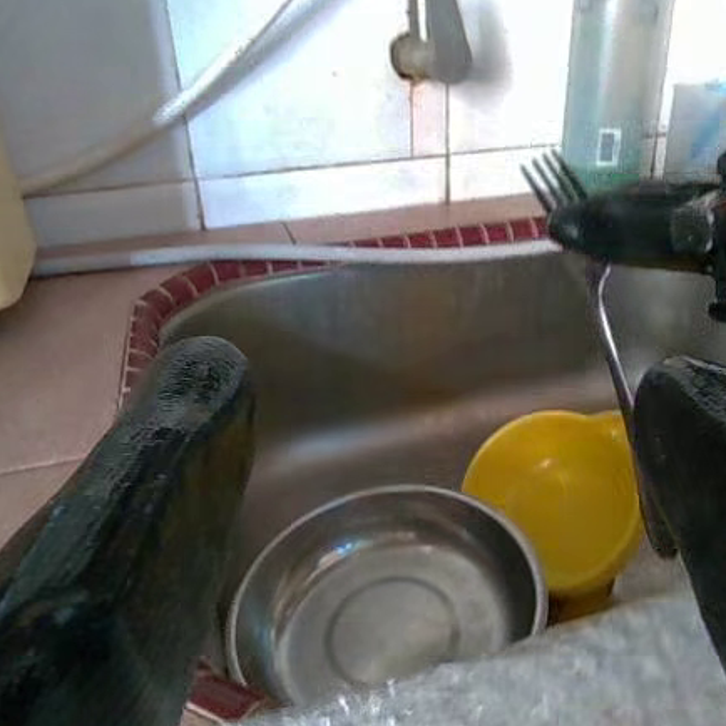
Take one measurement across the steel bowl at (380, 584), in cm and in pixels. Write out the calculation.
True size ≈ 16.4 cm
Endpoints: (228, 626), (530, 543)
Size in the image = √((530 − 228)² + (626 − 543)²) = 313 px
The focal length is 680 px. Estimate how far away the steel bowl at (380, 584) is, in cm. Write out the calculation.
Distance = focal length × true size / size in the image = 680 × 16.4 / 313 = 35.6 cm
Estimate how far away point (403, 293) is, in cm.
46.8
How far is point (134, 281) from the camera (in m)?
0.410
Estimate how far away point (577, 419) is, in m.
0.418
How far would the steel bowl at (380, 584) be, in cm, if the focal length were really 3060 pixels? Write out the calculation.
Distance = focal length × true size / size in the image = 3060 × 16.4 / 313 = 160.3 cm
